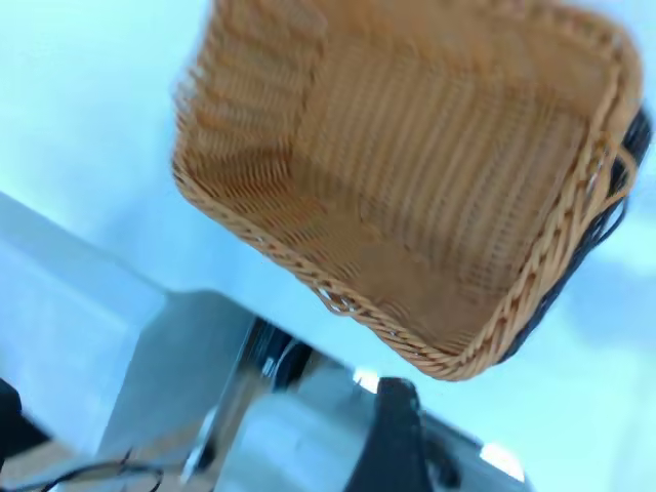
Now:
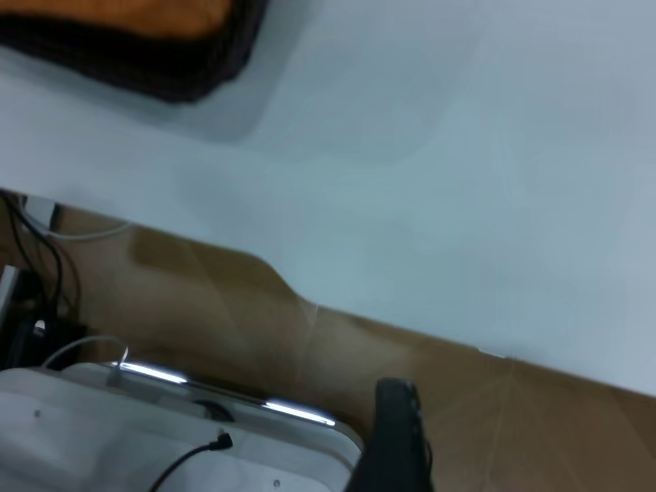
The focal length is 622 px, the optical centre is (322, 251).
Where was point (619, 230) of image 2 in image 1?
out of view
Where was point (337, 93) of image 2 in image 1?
[613, 344]
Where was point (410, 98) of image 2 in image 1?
out of view
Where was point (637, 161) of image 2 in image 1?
out of view
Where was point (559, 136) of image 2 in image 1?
out of view
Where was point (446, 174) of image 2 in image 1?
out of view
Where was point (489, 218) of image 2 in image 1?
out of view
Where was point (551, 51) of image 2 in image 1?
out of view
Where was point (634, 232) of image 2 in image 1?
out of view
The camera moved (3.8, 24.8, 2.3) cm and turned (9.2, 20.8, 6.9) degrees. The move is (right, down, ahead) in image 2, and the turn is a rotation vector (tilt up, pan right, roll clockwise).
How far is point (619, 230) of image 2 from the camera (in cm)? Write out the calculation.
Match in image 1: out of view, so can't triangulate
Depth by eye ~ 43.8 cm
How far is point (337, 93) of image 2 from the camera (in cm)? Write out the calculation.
Match in image 1: (613, 344)
Lens distortion: small
With the camera's turn undone = (613, 344) rotated by (-9.2, -20.8, -6.9) degrees = (387, 415)
Shift in y = 415 - 93 = 322 px
Pixels from centre = 415 - 251 = 164 px
Depth = (focal length * move down - pixels from centre * move ahead) / shift = (622 * 24.8 - 164 * 2.3) / 322 = (15425.6 - 377.2) / 322 = 15048.4 / 322 = 46.7 cm
